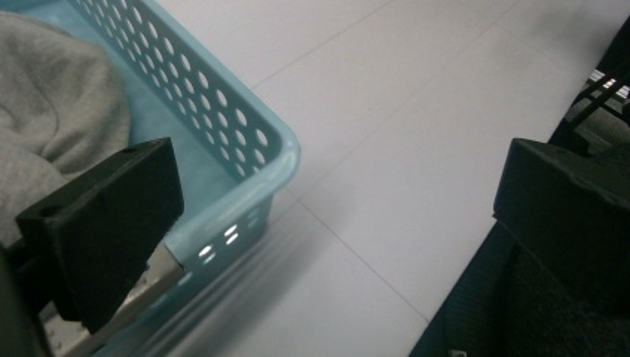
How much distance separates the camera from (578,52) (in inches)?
13.53

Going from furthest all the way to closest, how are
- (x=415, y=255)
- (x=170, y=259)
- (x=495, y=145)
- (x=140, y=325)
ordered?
(x=495, y=145) → (x=415, y=255) → (x=140, y=325) → (x=170, y=259)

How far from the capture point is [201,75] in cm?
16.0

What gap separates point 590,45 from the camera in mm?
352

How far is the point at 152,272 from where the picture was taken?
93 mm

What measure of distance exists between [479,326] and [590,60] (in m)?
0.31

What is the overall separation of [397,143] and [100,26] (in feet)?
0.78

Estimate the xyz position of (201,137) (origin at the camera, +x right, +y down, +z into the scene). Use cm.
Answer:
(-7.5, -2.7, 21.1)

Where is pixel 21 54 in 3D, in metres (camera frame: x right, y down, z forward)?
(-0.158, -0.067, 0.173)

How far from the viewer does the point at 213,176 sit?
0.21 metres

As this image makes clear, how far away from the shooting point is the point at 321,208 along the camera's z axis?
0.21m

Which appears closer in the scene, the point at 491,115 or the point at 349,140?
the point at 349,140

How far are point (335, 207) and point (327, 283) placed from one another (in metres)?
0.05

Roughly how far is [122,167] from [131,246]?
1.7 centimetres

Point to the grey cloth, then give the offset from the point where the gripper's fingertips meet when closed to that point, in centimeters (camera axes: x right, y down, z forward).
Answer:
(51, 104), offset (-15.6, -3.8, 7.6)

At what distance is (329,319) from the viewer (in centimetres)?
18.0

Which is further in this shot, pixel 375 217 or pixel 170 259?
pixel 375 217

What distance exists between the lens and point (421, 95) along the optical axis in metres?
0.28
